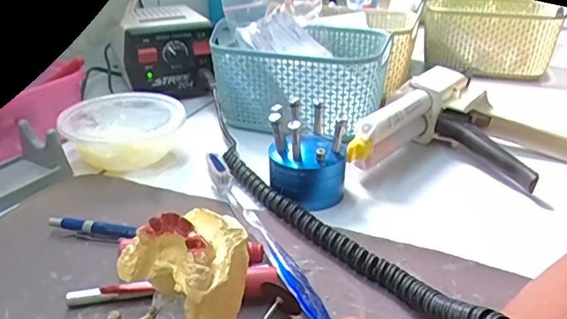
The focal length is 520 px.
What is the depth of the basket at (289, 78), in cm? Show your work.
Edge pixels: (213, 70), (384, 86)
True span ≈ 17.2 cm
Span in pixels = √((384 - 213)² + (86 - 70)²) = 172 px
Depth = focal length · true span / span in pixels = 520 · 17.2 / 172 = 52.0 cm
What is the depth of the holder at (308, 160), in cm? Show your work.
Edge pixels: (316, 101), (316, 210)
True span ≈ 8.3 cm
Span in pixels = 210 - 101 = 109 px
Depth = focal length · true span / span in pixels = 520 · 8.3 / 109 = 39.6 cm
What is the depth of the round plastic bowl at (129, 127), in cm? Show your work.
Edge pixels: (58, 132), (185, 109)
True span ≈ 11.4 cm
Span in pixels = √((185 - 58)² + (132 - 109)²) = 129 px
Depth = focal length · true span / span in pixels = 520 · 11.4 / 129 = 46.0 cm
